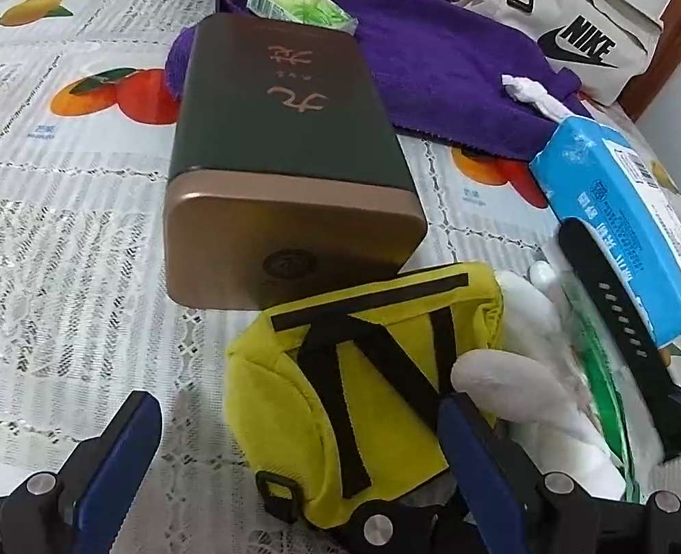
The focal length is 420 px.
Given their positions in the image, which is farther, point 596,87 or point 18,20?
point 596,87

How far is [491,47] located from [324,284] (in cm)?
38.8

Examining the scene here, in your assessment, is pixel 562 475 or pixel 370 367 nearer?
pixel 562 475

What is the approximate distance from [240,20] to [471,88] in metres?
0.23

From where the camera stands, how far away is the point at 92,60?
20.7cm

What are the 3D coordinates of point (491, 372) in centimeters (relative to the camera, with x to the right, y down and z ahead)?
(4.9, 3.0, 12.8)

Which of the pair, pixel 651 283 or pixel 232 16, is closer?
pixel 232 16

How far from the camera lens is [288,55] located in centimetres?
15.0

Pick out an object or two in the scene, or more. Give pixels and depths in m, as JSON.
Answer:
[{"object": "yellow pouch", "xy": [354, 394], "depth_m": 0.130}, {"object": "dark green tin", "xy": [285, 152], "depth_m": 0.119}]

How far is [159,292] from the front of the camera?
148mm

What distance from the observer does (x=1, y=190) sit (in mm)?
144

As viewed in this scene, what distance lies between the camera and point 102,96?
19.3 centimetres

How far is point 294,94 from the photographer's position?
0.448ft

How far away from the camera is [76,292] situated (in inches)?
5.33

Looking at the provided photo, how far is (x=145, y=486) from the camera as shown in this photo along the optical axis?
11.1 cm

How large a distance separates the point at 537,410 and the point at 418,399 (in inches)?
1.68

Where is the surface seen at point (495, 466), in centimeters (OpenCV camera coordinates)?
(3.4, 4.1, 8.1)

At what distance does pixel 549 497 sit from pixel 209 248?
11.0cm
